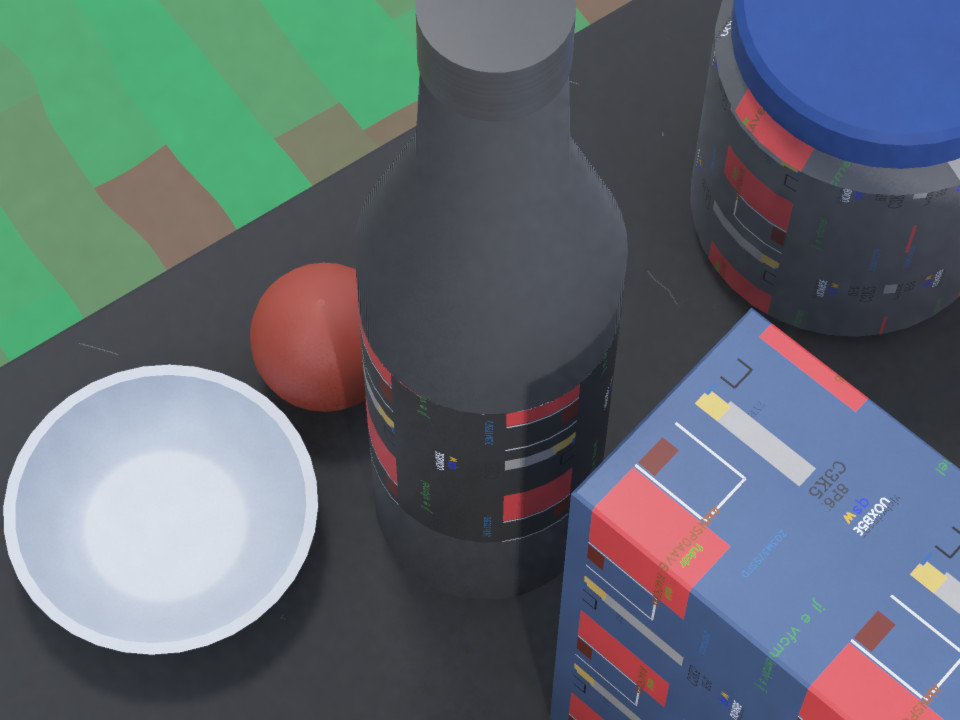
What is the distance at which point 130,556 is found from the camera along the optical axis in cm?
66.7

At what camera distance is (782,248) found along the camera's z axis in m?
0.664

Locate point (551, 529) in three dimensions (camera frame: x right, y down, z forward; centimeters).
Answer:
(1.8, 4.2, 63.6)

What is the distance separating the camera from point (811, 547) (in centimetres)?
51.5

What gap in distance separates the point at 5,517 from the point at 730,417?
219mm

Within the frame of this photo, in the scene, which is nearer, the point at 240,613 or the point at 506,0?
the point at 506,0

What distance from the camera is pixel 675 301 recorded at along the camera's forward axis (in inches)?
27.80

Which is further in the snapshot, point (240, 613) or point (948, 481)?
point (240, 613)

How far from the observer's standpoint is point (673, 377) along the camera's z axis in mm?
696

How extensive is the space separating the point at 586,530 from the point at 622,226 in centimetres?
7.0

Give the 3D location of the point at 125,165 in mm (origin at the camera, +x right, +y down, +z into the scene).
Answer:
(-243, -133, 1739)

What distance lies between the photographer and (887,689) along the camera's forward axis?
50.2 centimetres

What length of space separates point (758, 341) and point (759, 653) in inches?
2.70

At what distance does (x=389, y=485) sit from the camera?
63.0 cm

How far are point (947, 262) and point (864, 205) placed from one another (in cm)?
4.8

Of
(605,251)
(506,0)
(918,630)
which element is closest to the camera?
(506,0)

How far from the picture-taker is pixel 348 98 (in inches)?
69.45

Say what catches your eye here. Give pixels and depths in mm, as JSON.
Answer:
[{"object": "bottle", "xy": [488, 304], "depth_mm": 530}]
